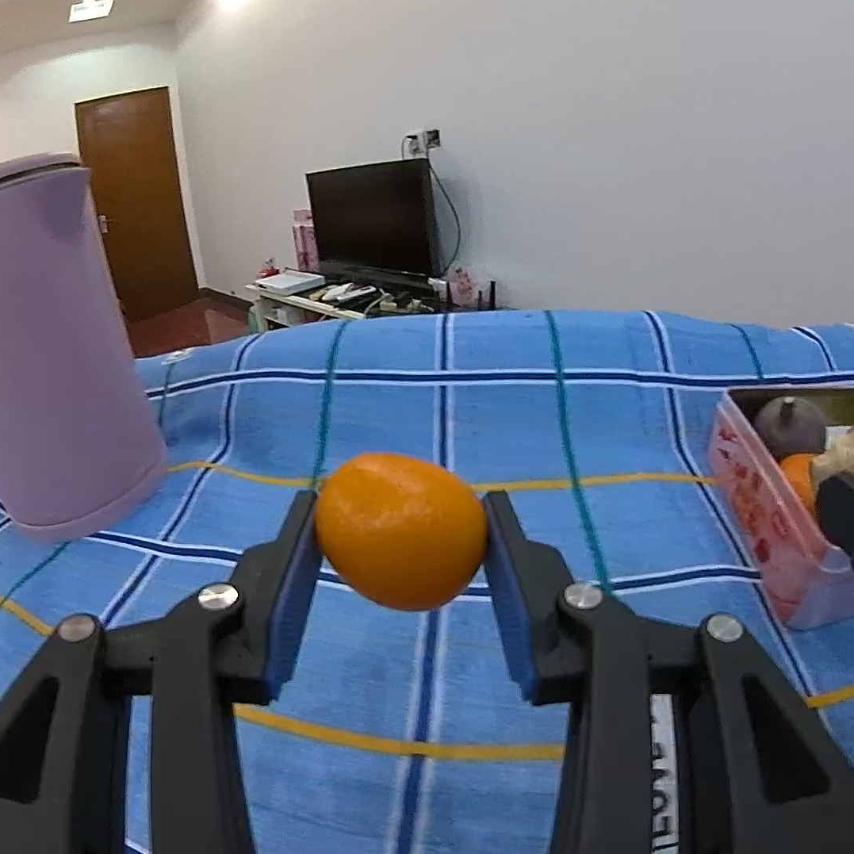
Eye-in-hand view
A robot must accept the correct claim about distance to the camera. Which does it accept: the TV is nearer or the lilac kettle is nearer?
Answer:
the lilac kettle is nearer
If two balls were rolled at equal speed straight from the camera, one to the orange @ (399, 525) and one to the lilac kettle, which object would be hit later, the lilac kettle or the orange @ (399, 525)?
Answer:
the lilac kettle
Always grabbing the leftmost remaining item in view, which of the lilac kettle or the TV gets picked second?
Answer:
the TV
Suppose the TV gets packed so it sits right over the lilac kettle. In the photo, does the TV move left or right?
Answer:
left
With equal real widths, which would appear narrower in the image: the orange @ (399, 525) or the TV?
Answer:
the TV
